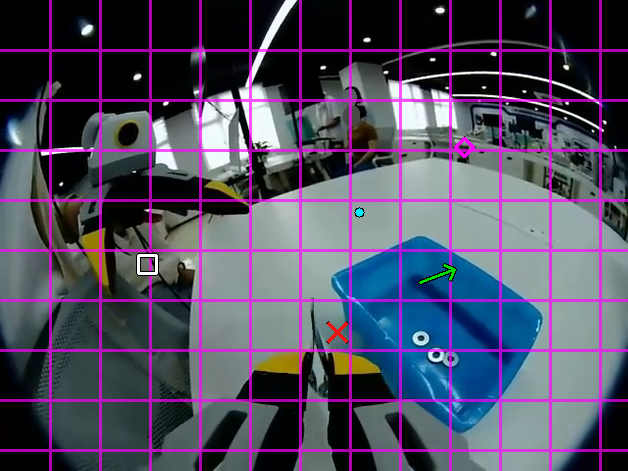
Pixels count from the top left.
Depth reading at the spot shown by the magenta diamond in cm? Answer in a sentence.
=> The camera is 197.9cm from the spot shown by the magenta diamond.
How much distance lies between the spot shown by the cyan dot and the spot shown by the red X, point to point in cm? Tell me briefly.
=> Around 30.3cm, point to point.
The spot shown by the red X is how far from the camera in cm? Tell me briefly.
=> Roughly 19.6cm from the viewpoint.
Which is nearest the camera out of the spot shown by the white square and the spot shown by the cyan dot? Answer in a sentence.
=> The spot shown by the cyan dot sits closer.
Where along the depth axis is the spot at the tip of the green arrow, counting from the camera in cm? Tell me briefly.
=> About 17.4cm from the camera.
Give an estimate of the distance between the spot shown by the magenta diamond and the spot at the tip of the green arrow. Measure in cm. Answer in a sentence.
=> It comes to 290.0cm.
